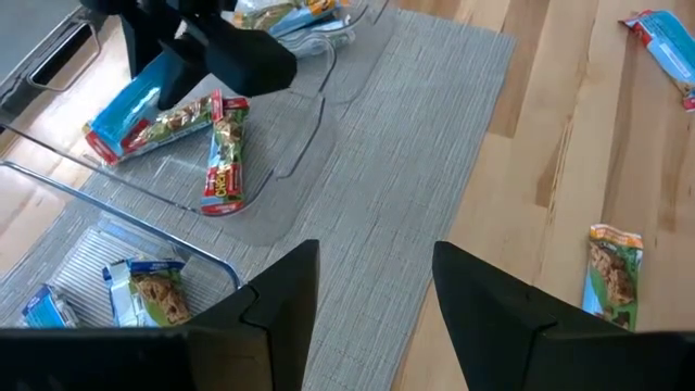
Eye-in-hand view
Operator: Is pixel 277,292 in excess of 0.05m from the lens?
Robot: Yes
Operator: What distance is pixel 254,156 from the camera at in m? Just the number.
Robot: 0.367
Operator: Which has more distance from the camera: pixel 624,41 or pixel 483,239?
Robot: pixel 624,41
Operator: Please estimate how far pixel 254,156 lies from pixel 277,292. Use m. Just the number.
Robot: 0.314
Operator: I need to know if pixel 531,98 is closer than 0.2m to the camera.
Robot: No
